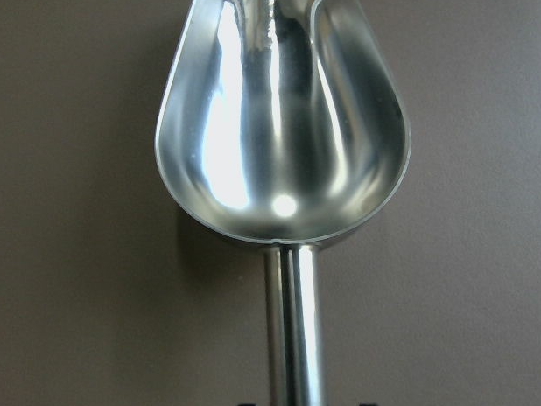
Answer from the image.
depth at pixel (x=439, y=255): 183 millimeters
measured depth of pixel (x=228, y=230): 155 millimeters
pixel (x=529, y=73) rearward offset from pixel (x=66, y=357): 27 millimeters
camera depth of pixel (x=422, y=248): 184 millimeters
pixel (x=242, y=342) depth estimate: 176 millimeters
